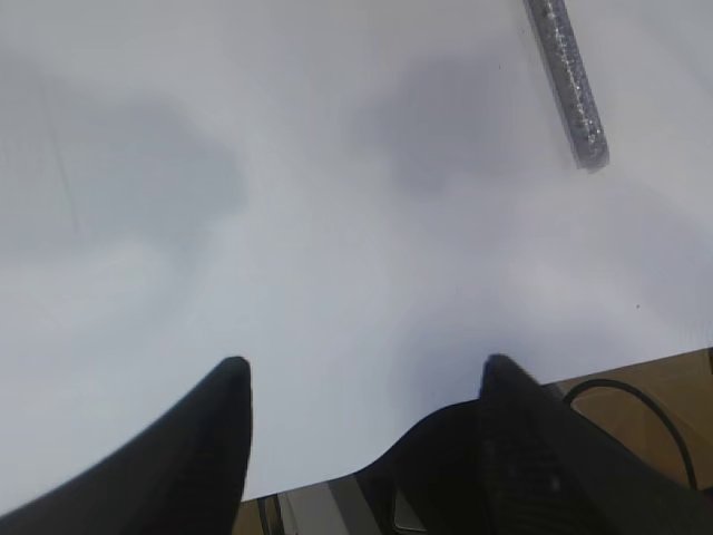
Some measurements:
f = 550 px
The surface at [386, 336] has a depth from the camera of 27.3 cm.
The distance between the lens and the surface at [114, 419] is 24.7 cm.
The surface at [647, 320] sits 30.8 cm from the camera.
